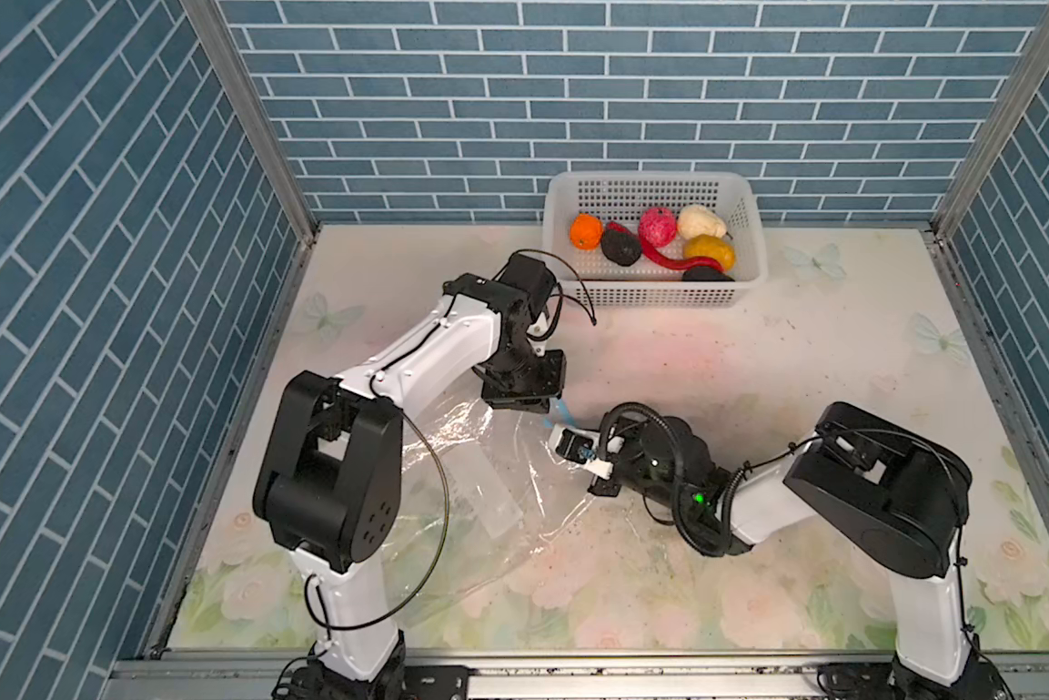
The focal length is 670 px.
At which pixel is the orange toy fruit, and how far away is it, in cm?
(585, 231), 116.0 cm
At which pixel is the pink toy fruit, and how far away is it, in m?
(658, 225), 1.158 m
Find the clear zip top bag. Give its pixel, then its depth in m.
(490, 487), 0.910 m
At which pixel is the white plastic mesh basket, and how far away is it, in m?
(585, 277), 1.163 m
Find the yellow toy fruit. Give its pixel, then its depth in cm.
(698, 246), 113.4 cm
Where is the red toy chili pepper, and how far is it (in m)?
(675, 264), 1.149 m
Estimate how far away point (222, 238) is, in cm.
100.2
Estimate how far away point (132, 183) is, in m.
0.810
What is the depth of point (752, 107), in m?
1.078
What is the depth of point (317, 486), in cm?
50.6
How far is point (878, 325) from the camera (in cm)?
111.7
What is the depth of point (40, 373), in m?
0.666
